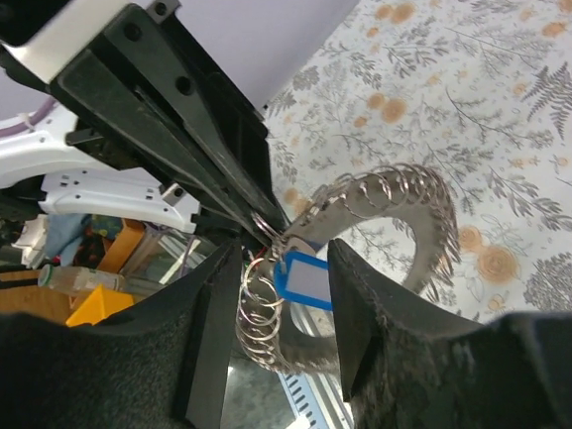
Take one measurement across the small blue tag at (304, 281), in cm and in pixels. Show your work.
Physical size ≈ 2.2 cm
Opposite edges: (299, 302), (311, 256)
Size in pixels = √((311 - 299)² + (302 - 256)²) = 48 px
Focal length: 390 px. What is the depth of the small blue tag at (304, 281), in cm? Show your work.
Depth = focal length · physical size / size in pixels = 390 · 2.2 / 48 = 17.9 cm
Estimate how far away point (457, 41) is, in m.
0.537
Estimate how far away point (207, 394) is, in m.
0.083
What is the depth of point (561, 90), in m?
0.427
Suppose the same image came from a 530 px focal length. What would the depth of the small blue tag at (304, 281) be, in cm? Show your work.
Depth = focal length · physical size / size in pixels = 530 · 2.2 / 48 = 24.3 cm
